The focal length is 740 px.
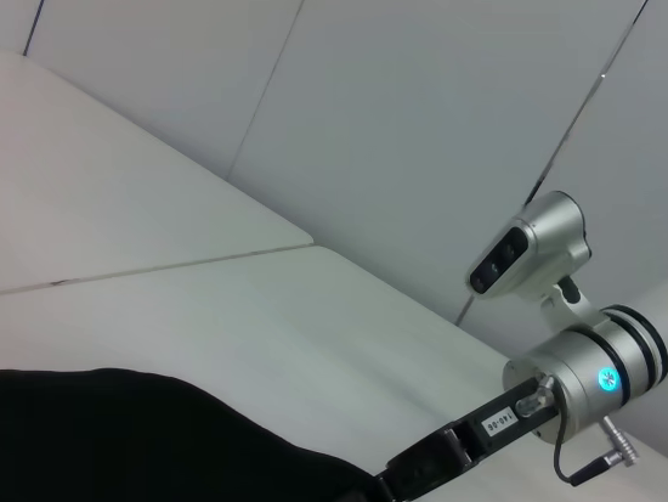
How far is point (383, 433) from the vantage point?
0.555 meters

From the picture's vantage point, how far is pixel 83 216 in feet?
2.177

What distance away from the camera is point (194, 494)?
14.56 inches

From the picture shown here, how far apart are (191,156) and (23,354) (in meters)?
0.601

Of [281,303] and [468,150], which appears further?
[468,150]

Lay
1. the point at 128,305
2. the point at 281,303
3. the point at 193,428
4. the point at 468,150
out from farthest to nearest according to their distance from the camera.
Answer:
the point at 468,150 → the point at 281,303 → the point at 128,305 → the point at 193,428

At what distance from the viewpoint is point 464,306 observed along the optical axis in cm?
89.5

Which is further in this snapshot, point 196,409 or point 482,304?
point 482,304

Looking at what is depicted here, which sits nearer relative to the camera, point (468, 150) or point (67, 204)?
point (67, 204)

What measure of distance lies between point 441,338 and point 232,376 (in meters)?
0.344

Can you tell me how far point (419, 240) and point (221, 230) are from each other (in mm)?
251

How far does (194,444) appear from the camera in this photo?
0.403 meters

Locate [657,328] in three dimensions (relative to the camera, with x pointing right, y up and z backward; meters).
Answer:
(0.202, -0.049, -0.470)

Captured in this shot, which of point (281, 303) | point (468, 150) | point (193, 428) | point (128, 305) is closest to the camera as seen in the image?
point (193, 428)

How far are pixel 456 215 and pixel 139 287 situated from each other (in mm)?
432

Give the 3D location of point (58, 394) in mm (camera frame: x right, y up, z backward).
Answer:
(-143, -75, -384)

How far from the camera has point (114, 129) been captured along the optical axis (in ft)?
3.163

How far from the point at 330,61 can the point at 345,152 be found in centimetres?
11.3

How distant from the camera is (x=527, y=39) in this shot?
2.753ft

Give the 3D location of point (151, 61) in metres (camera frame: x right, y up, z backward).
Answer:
(-0.249, 0.258, -1.013)

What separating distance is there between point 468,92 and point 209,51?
348 millimetres

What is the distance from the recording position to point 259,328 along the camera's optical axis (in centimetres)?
62.3

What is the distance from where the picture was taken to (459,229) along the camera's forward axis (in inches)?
34.94
